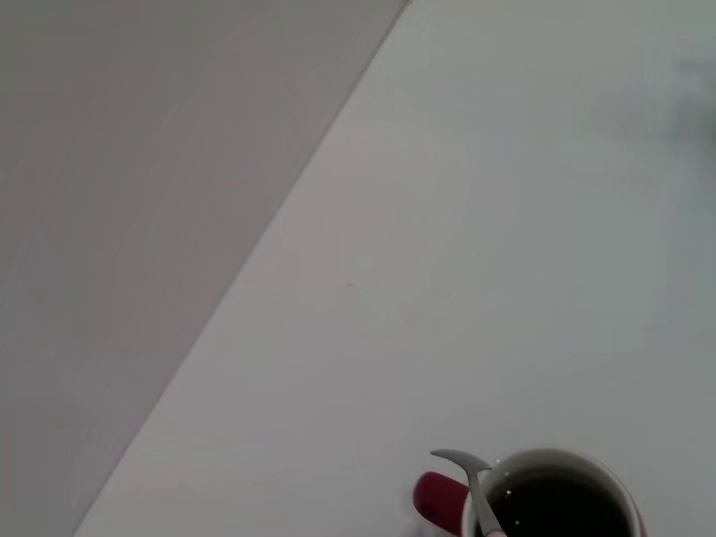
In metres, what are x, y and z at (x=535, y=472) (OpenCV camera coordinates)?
(0.094, 0.102, 0.349)

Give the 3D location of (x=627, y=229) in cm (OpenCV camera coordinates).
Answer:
(20.3, -3.1, 50.5)

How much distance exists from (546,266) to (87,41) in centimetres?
34.0

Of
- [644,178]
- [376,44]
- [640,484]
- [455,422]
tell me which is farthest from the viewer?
[376,44]

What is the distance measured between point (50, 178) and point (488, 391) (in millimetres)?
302

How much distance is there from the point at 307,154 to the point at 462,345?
0.845 feet

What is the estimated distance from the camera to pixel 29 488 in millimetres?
436

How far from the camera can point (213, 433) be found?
50.5 centimetres

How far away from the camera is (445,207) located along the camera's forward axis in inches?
22.52

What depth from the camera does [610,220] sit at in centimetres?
51.4

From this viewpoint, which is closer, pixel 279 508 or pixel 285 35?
pixel 279 508

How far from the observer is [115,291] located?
0.458 meters

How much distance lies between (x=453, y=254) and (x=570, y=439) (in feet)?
0.567

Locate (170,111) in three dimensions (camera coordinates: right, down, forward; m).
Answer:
(-0.120, -0.107, 0.458)

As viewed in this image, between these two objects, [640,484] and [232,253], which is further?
[232,253]

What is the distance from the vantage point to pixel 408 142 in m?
0.635

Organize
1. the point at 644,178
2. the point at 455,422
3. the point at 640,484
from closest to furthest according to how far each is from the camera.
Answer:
the point at 640,484
the point at 455,422
the point at 644,178

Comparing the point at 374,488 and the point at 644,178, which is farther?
the point at 644,178

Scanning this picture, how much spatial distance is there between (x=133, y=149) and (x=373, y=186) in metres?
0.238

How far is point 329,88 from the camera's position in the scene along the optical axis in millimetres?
646

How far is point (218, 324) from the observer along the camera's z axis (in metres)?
0.568

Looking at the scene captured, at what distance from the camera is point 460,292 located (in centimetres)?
51.5

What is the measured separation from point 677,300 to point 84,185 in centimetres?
38.6
